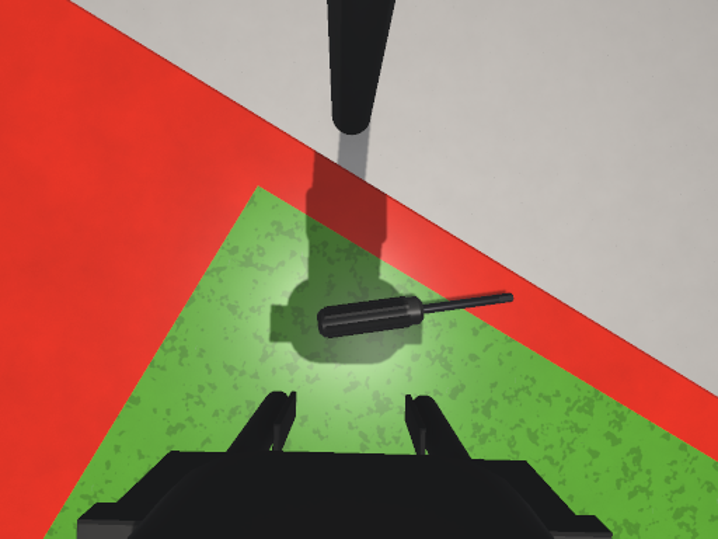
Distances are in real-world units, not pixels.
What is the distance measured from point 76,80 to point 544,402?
38.8cm

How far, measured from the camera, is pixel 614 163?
2.996 feet

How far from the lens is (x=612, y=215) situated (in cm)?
91.3

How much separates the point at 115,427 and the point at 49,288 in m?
0.10

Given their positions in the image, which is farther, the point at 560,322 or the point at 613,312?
the point at 613,312

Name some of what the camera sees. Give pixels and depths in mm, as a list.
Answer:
- screwdriver (390,313): 244 mm

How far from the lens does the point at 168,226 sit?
0.839 ft

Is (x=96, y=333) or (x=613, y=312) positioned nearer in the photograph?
(x=96, y=333)

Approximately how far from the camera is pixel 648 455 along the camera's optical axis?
273 millimetres

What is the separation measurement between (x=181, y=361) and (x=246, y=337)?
46mm

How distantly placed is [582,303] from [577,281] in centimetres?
5.5

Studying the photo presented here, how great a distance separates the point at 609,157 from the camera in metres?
0.91

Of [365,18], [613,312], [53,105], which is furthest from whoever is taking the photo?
[613,312]

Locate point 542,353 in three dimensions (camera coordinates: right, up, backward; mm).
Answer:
(130, -59, -270)

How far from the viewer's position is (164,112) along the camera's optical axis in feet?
0.84

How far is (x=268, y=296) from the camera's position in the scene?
0.26m

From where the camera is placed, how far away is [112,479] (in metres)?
0.25

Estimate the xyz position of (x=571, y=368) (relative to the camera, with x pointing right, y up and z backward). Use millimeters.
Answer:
(151, -70, -271)
